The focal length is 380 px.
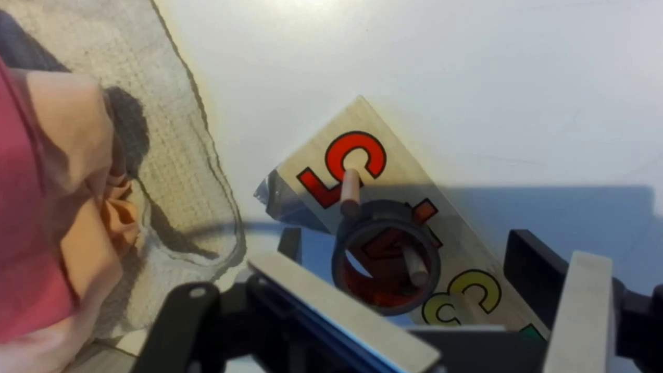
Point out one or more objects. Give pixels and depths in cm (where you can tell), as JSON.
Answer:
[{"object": "small black ring", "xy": [385, 212]}, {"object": "tan strip", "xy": [466, 248], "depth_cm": 18.4}]

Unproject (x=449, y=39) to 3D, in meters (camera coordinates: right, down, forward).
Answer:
(0.052, -0.065, 0.170)

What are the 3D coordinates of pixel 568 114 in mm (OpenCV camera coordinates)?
(108, -33, 174)

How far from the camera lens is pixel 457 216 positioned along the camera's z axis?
0.18 metres

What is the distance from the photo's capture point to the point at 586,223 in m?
0.19

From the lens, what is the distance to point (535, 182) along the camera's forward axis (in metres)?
0.18

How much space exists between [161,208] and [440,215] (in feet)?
0.47

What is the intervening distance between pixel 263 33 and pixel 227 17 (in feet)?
0.06

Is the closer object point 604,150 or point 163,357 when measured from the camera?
point 163,357

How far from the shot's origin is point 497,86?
17.4 cm

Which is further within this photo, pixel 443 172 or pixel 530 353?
pixel 443 172

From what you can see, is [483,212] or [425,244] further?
[483,212]

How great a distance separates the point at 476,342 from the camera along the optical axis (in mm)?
88

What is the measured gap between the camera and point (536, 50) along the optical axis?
0.552 ft

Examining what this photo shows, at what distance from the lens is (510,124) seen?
0.18m

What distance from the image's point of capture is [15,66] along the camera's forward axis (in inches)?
7.17

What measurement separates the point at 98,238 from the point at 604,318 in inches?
7.79

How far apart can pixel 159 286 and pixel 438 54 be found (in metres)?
0.18
